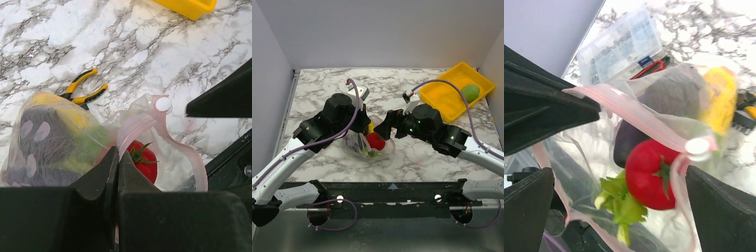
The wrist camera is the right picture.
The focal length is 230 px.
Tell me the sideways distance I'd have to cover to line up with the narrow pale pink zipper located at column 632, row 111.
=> Best guess: 0.4 inches to the right.
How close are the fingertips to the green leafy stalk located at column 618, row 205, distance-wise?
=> The fingertips are 4.5 inches from the green leafy stalk located at column 618, row 205.
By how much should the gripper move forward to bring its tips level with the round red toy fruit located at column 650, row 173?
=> Close to 1.8 inches.
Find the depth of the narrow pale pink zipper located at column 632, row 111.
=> The depth is 6.3 inches.
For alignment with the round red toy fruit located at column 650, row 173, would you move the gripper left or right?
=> Going by the photo, right.
